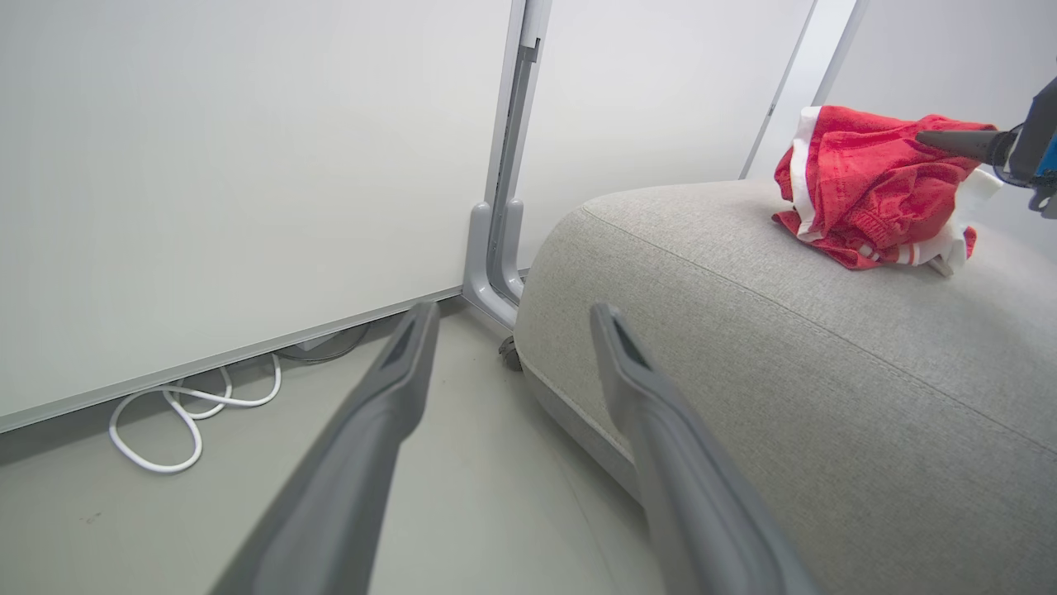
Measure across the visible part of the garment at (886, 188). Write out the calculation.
Physical size ≈ 13.7 cm
Edges: (880, 264), (893, 118)
Apparent size = √((893 - 880)² + (264 - 118)²) = 147 px
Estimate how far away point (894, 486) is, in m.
0.256
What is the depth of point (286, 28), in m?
0.397
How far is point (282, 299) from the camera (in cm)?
53.2
